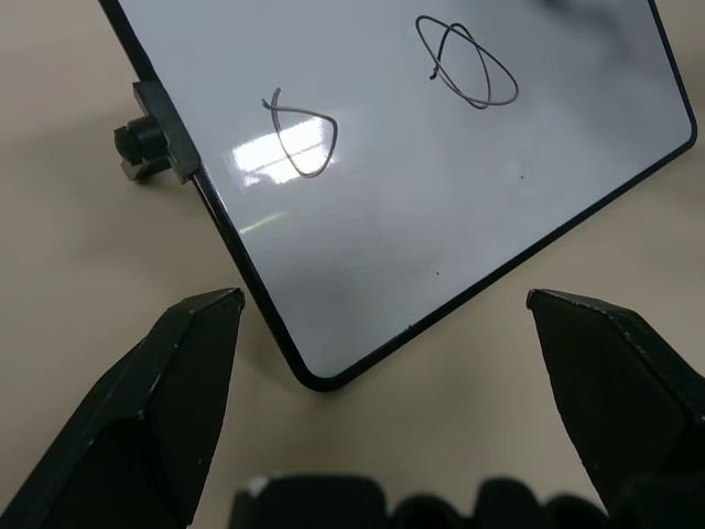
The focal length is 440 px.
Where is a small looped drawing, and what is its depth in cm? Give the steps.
Position in the image: (456, 28)
Edge pixels: (416, 21), (499, 105)
Size in the image = sqrt((499 - 416)^2 + (105 - 21)^2) = 118 px
Real size: about 5.2 cm
Depth = focal length * real size / size in the image = 440 * 5.2 / 118 = 19.4 cm
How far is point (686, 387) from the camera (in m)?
0.062
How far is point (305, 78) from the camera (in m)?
0.161
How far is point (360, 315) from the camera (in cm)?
16.5
